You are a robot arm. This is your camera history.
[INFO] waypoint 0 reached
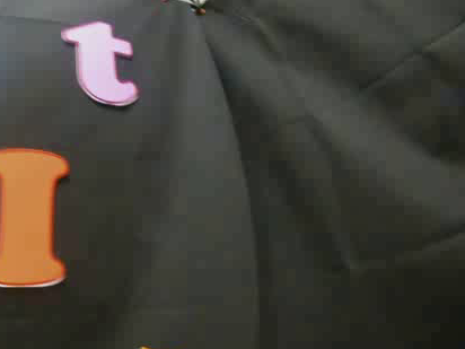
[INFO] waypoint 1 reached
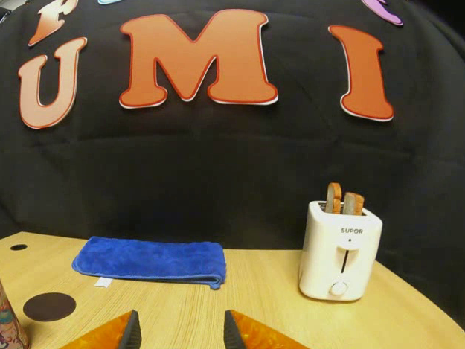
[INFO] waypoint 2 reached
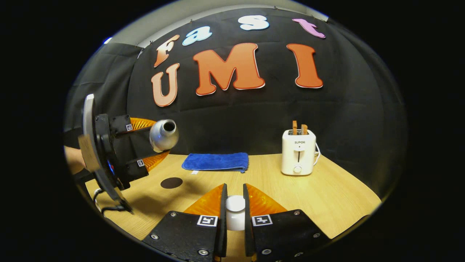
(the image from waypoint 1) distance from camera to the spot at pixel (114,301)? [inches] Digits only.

10.4

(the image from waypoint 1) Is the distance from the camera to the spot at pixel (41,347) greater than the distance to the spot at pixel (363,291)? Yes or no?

no

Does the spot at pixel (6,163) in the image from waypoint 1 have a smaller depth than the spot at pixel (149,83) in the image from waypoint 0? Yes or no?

yes

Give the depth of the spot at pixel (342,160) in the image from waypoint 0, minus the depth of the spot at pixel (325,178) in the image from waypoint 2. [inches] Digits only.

16.3

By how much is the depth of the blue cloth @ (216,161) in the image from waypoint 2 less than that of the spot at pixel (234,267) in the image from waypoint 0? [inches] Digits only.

10.3

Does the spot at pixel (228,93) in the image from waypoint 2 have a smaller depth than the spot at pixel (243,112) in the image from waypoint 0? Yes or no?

yes

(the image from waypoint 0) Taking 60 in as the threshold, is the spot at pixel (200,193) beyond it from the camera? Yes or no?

no

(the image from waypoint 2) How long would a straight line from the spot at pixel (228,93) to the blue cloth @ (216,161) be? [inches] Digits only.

13.9

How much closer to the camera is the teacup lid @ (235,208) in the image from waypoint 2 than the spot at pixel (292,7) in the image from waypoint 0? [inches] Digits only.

24.3

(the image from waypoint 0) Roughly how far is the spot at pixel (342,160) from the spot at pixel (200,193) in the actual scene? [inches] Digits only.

12.6

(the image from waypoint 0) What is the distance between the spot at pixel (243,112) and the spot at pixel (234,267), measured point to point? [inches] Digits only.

15.4

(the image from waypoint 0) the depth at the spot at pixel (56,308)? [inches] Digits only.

21.5

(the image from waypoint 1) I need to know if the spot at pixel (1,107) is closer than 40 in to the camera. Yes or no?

yes

